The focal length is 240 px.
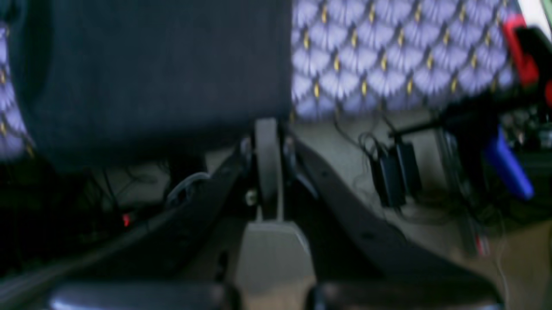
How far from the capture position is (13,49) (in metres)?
0.163

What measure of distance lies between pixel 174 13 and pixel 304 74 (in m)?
0.109

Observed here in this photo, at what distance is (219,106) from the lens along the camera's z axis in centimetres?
18.0

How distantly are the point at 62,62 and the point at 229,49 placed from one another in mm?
120

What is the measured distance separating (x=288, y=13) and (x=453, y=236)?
1.110 metres

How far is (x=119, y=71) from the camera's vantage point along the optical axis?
17.3cm

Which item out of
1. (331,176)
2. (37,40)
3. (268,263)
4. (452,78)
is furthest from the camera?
(268,263)

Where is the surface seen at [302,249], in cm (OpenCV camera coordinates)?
(9.8, 36.1, 90.2)

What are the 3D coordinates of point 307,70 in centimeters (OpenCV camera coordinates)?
(2.5, -6.7, 18.6)

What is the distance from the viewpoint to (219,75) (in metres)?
0.181

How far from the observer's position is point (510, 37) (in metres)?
0.200

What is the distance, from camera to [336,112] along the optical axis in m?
0.194

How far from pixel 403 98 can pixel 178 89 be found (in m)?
0.180

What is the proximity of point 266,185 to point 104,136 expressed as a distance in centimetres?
14.7

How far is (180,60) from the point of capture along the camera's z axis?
0.178m

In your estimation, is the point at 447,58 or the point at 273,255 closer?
the point at 447,58

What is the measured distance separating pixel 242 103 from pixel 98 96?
10.4 centimetres

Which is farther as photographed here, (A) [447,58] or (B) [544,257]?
(B) [544,257]

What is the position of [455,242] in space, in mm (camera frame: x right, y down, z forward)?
(713, 348, 935)

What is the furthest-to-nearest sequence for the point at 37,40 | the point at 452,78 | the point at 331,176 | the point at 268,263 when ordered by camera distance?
the point at 268,263, the point at 452,78, the point at 37,40, the point at 331,176

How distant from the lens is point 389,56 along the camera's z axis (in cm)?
19.3

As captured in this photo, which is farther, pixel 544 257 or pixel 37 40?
pixel 544 257

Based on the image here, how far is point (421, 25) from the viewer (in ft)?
0.643
